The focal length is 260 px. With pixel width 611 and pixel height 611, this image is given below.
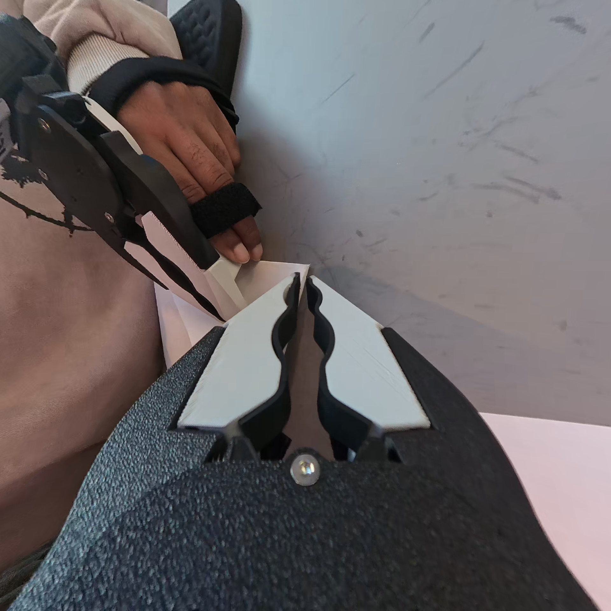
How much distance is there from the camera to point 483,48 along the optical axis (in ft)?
0.363

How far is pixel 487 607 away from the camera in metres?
0.037

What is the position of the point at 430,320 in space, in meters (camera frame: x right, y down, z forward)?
(0.059, 0.007, 0.122)

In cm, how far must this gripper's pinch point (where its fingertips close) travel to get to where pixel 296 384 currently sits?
7.2

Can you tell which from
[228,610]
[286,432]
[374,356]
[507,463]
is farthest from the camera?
[286,432]

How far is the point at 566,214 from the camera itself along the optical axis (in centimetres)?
9.3

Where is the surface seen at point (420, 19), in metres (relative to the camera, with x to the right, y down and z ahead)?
(0.057, -0.142, 0.127)

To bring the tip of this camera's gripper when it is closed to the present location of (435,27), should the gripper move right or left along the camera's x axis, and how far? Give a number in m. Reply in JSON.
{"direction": "right", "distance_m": 0.062}

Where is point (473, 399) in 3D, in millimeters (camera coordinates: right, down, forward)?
(72, 40, 110)

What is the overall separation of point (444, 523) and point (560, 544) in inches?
3.74

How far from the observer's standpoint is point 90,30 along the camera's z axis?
0.570 ft

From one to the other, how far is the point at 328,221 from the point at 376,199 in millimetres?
32

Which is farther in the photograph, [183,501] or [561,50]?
[561,50]

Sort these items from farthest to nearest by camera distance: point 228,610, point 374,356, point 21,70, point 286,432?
point 286,432 → point 21,70 → point 374,356 → point 228,610

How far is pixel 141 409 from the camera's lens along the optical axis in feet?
0.222

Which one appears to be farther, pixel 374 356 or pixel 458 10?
pixel 458 10

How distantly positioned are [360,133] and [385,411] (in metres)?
0.150

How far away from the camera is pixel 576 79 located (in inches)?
3.64

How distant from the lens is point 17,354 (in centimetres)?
21.4

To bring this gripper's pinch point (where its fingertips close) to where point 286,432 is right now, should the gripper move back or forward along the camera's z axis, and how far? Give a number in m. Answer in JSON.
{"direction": "forward", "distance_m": 0.026}

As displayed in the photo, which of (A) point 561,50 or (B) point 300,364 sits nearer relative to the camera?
(A) point 561,50

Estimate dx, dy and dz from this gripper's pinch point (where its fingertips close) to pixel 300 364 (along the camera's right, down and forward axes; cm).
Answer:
(-0.3, 5.4, 1.9)

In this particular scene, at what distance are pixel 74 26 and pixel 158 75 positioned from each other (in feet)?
0.310

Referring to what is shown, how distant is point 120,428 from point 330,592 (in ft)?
0.185

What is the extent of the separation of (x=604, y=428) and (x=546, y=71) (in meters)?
0.131

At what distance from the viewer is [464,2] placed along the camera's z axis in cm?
11.6

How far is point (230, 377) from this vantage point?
0.076 metres
